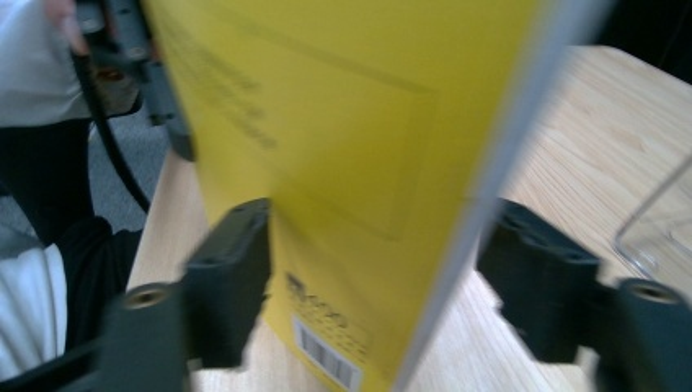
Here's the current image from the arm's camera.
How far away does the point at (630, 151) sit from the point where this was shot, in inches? 12.6in
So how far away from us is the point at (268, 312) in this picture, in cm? 17.2cm
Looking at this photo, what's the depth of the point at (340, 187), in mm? 88mm
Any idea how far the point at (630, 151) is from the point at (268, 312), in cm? 34.6cm
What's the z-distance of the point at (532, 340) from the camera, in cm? 7.5cm
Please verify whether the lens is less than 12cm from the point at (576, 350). Yep
